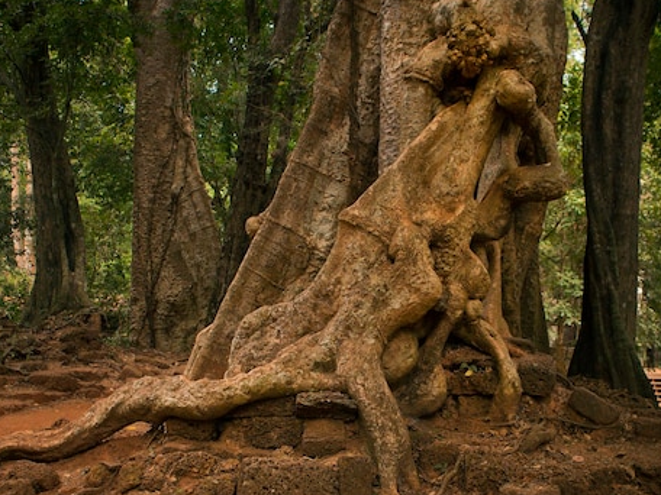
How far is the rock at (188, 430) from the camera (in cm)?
363.1
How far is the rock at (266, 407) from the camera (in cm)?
355.9
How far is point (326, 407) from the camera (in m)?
3.432
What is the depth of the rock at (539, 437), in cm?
366.8
